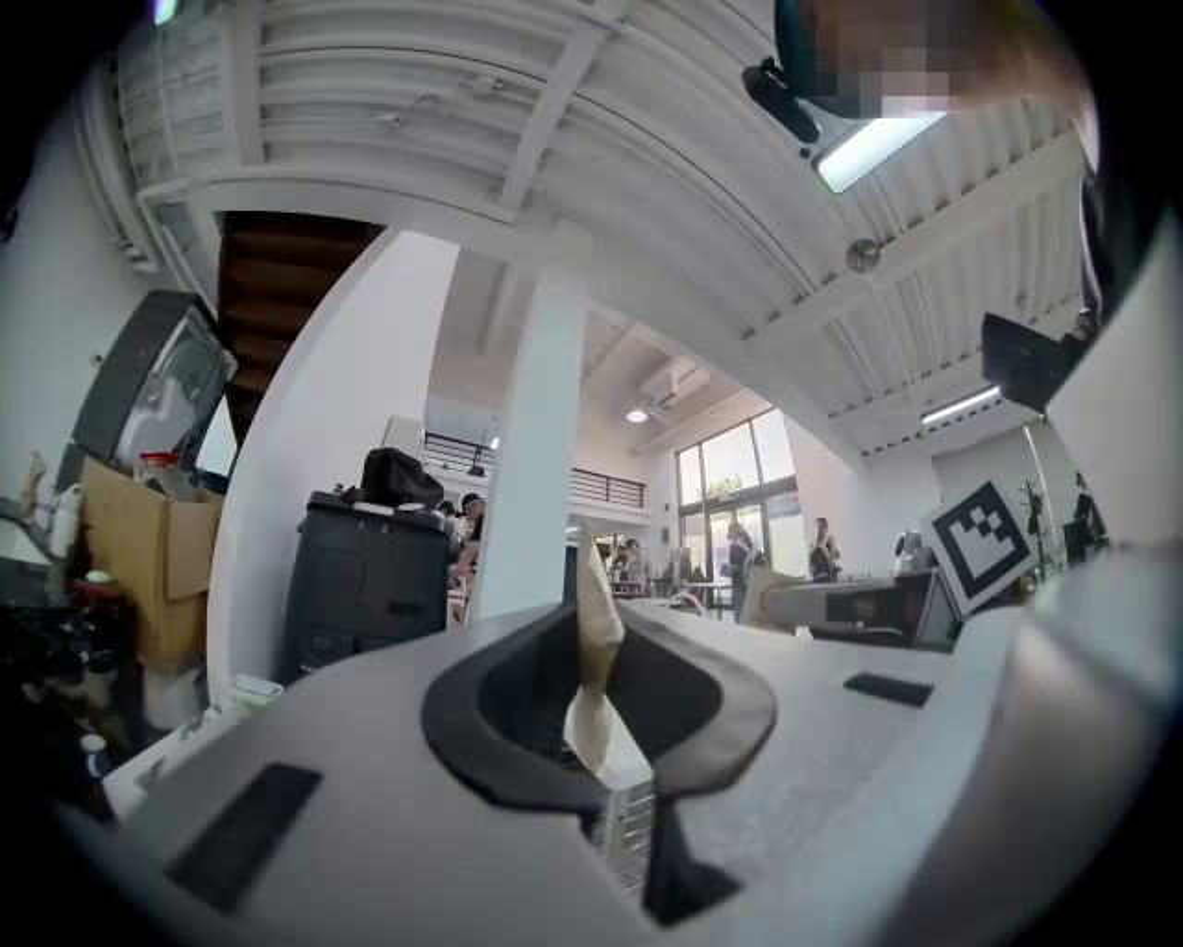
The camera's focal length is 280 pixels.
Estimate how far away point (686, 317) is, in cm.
166.3
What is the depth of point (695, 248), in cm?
131.3
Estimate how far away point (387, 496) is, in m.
0.842
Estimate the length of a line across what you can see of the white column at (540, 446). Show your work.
True size ≈ 20.6 cm
Opposite edges: (502, 441), (573, 452)
Apparent size = √((573 − 502)² + (452 − 441)²) = 72 px
